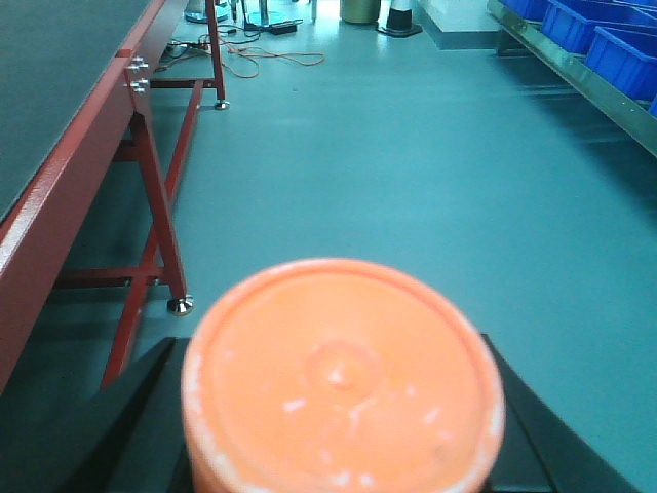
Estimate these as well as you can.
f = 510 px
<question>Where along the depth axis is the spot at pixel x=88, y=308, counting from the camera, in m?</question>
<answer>That's 1.506 meters.</answer>
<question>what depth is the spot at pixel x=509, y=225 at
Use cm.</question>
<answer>Roughly 181.5 centimeters.</answer>
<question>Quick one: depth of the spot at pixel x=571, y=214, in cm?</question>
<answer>186.7 centimeters or so.</answer>
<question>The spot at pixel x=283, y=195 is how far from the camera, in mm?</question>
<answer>The spot at pixel x=283, y=195 sits about 1935 millimeters away.</answer>
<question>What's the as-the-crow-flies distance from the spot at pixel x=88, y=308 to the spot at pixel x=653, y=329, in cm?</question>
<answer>That's roughly 165.6 centimeters.</answer>
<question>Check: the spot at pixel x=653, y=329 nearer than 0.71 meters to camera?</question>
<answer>No.</answer>
